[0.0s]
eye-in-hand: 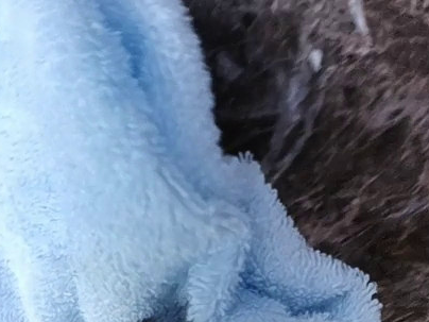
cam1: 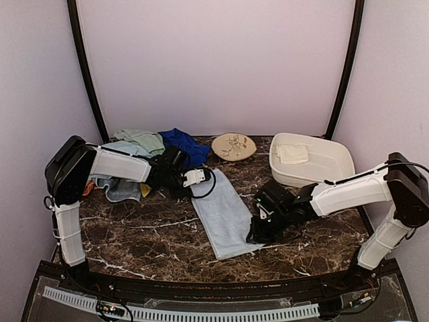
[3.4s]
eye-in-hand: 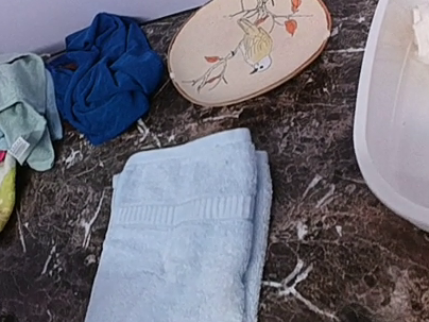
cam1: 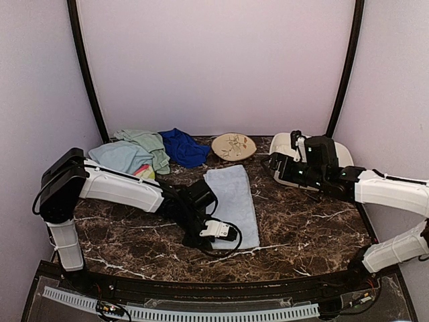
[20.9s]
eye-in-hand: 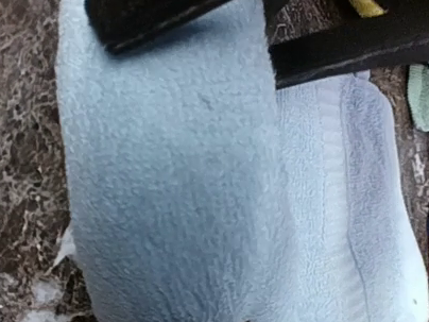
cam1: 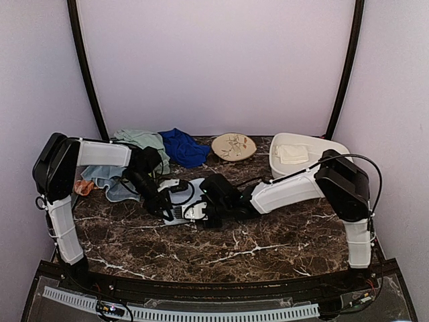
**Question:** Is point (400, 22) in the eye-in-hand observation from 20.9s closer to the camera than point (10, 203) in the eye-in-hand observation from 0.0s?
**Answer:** yes

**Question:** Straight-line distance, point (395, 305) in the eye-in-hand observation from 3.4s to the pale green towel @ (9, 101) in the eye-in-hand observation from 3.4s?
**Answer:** ~50.1 centimetres

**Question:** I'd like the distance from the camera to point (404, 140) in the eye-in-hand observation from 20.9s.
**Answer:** ~25.0 centimetres

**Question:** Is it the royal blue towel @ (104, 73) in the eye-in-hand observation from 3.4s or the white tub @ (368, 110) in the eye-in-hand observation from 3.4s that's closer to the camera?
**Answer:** the white tub

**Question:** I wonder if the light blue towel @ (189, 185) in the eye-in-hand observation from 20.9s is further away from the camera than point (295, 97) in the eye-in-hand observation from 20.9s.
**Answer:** no

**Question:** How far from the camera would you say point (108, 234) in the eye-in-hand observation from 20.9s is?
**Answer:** ~6.8 centimetres

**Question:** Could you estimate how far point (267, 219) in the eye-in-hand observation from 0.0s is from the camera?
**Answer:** ~7.6 centimetres

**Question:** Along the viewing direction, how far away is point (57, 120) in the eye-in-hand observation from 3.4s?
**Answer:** ~50.1 centimetres

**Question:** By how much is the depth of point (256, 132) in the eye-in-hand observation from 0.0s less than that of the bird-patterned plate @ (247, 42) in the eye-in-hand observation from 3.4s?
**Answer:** 32.7 centimetres

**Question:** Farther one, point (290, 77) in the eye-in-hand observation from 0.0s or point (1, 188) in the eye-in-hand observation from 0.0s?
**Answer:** point (1, 188) in the eye-in-hand observation from 0.0s

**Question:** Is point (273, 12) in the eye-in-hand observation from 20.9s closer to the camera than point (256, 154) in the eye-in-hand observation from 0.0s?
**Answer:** no

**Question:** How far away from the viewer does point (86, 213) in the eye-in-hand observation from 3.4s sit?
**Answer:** ~40.3 centimetres

